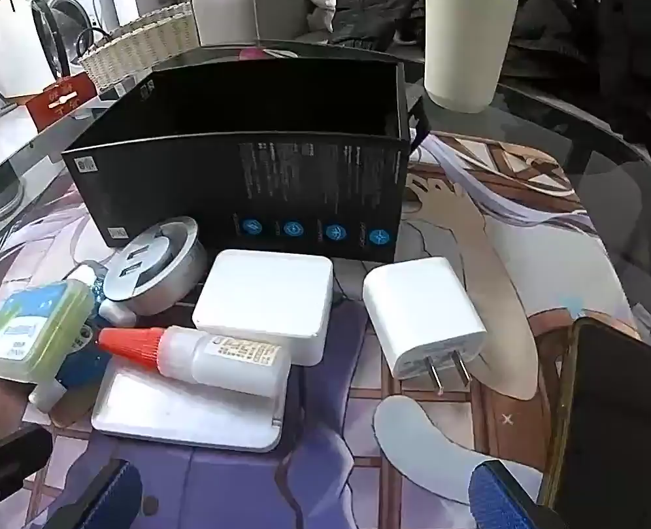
For the log: distance between point (102, 61) and point (544, 57)? Answer in inches.
Answer: 43.5 inches.
Is point (168, 286) further away from the camera than point (457, 522)? (Y/N)
Answer: Y.
Give the depth of point (79, 95) relative to the camera. Answer in inches.
Answer: 45.4 inches.
